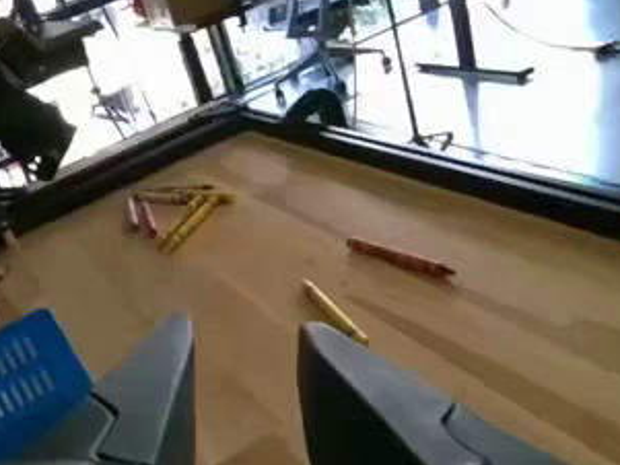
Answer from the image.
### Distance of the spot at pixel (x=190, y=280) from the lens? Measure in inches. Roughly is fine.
The camera is 21 inches from the spot at pixel (x=190, y=280).

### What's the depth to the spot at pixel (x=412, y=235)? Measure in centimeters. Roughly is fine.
Depth: 50 centimeters.

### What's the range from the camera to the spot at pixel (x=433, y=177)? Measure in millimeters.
Depth: 564 millimeters.

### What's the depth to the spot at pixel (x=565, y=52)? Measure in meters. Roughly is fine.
Estimated at 3.43 meters.

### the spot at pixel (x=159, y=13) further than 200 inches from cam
no

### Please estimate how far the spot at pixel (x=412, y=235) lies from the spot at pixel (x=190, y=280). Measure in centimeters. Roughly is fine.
I get 17 centimeters.

